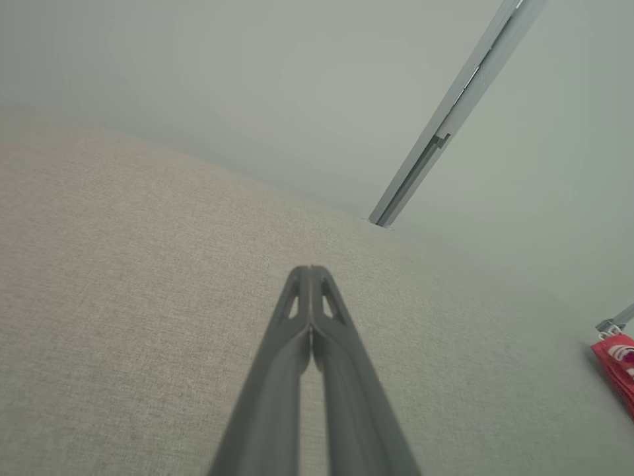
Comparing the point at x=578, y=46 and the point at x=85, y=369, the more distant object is the point at x=578, y=46.
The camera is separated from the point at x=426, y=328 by 341mm.
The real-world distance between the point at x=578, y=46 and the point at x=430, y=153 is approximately 354mm.
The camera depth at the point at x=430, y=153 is 775mm.
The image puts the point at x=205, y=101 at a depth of 662mm.
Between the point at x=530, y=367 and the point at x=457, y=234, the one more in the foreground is the point at x=530, y=367.
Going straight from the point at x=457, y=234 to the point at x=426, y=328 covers 632mm.
